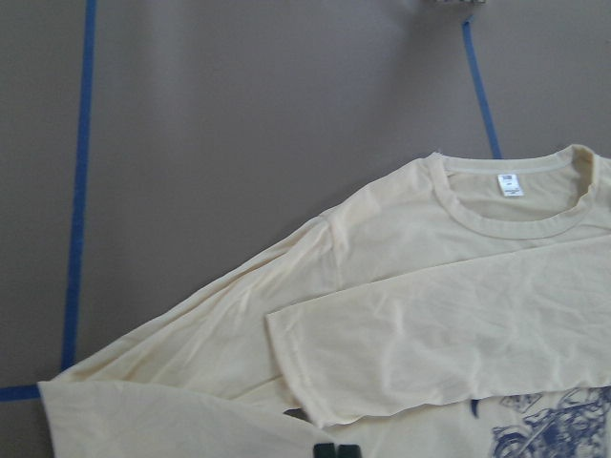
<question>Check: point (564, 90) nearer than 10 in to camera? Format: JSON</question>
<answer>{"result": false}</answer>
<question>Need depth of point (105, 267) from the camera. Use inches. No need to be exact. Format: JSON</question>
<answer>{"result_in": 14}</answer>
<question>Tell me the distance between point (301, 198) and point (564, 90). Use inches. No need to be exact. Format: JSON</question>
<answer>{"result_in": 13}</answer>
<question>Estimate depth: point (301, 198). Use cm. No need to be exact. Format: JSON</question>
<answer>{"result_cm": 41}</answer>
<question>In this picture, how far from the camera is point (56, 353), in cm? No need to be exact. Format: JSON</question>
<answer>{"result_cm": 34}</answer>
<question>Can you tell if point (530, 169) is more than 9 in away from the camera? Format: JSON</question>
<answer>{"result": true}</answer>
